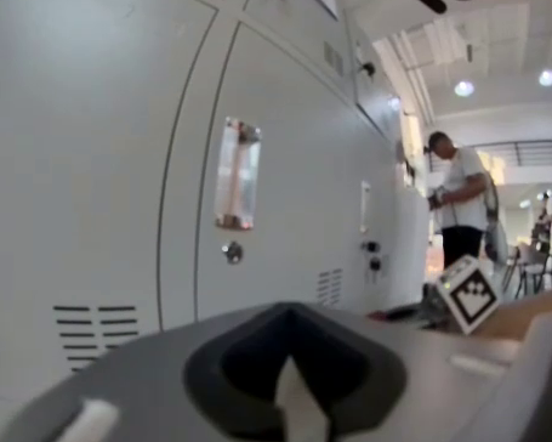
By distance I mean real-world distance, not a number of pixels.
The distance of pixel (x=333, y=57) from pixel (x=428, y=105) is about 689.4 centimetres.
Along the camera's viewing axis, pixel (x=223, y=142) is 16.4 centimetres out.
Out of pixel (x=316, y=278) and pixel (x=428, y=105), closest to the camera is pixel (x=316, y=278).
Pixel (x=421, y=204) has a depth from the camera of 60.8 centimetres.
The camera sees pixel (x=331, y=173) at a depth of 28.1 centimetres.
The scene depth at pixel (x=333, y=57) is 29.2 centimetres.
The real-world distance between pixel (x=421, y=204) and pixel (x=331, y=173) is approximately 59.0 centimetres.
